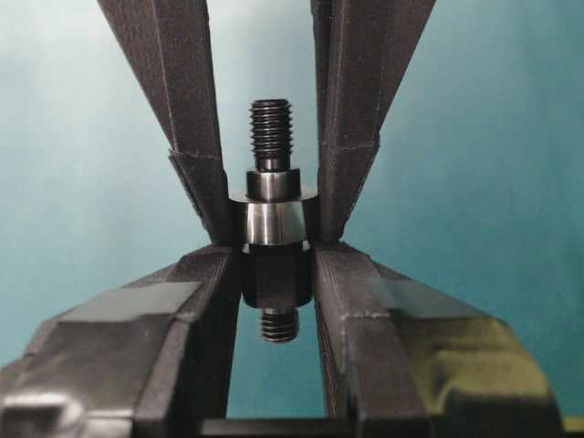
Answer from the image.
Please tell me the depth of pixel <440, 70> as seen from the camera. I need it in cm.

21.6 cm

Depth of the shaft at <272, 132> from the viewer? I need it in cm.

13.6 cm

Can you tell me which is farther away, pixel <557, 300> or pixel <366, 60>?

pixel <557, 300>

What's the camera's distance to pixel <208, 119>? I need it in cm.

10.1 cm

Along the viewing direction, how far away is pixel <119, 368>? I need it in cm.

6.6 cm

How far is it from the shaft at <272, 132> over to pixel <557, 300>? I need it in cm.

10.9 cm

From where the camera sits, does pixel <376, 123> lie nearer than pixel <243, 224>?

yep

